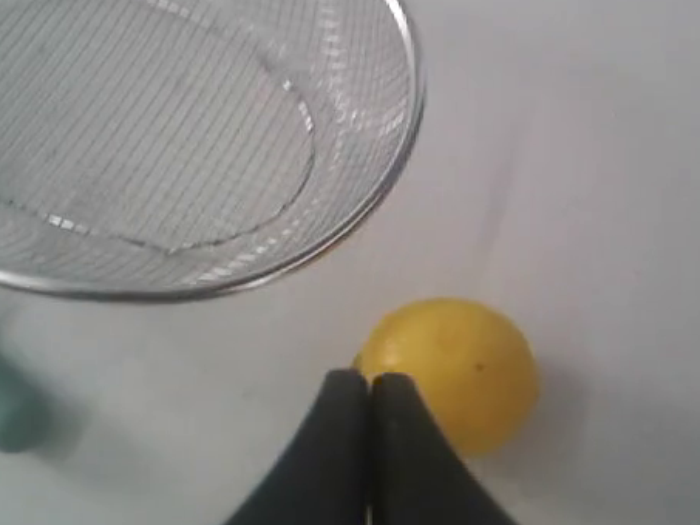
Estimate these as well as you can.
At what distance from the camera does the spot at pixel <84, 67> appear, in m? Answer in a sentence.
Answer:
The spot at pixel <84, 67> is at a depth of 0.380 metres.
From the camera, how far is the spot at pixel <523, 110>, in m? Answer in a sentence.
Answer:
The spot at pixel <523, 110> has a depth from the camera of 0.367 metres.
Find the depth of the spot at pixel <564, 270>. Give it in m. Answer in a sentence.
Answer:
The estimated depth of the spot at pixel <564, 270> from the camera is 0.332 metres.
Which sits closer to the camera, the spot at pixel <260, 150> or the spot at pixel <501, 450>, in this frame? Answer in a sentence.
Answer:
Between the spot at pixel <260, 150> and the spot at pixel <501, 450>, the lens is nearest to the spot at pixel <501, 450>.
